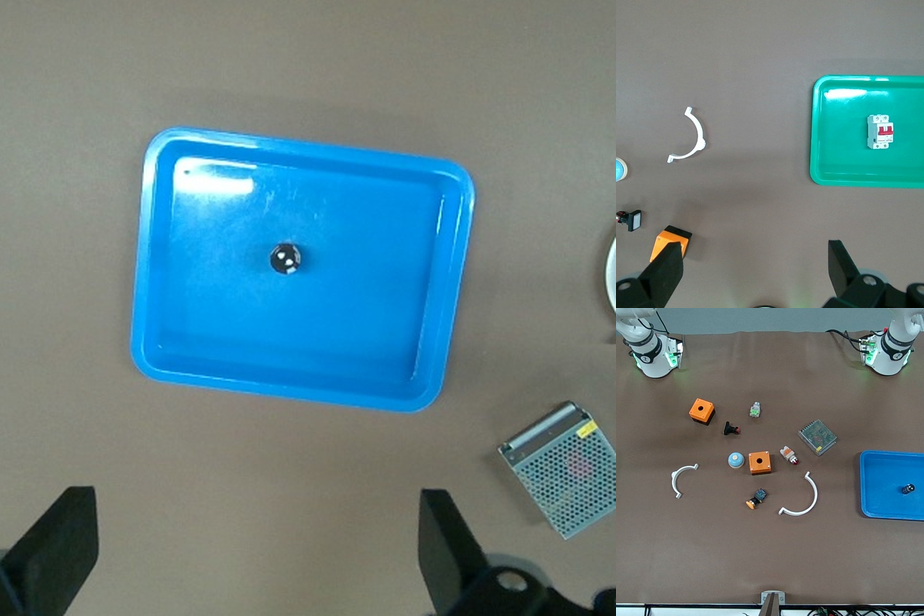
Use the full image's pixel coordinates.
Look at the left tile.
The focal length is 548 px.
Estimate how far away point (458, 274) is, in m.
0.561
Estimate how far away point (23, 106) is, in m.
0.562
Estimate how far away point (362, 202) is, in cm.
57.5
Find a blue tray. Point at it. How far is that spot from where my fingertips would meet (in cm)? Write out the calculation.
Where the fingertips would meet: pixel (257, 518), depth ≈ 16.4 cm
Blue tray: pixel (175, 340), depth ≈ 60.2 cm
Forward = object depth − fingertip depth = 60.2 − 16.4 = 43.8 cm
Right of the fingertips ≈ -11.8 cm
Down from the fingertips ≈ -3.1 cm
Total distance = √(forward² + right² + down²) = √(43.8² + (-11.8)² + (-3.1)²) = 45.5 cm
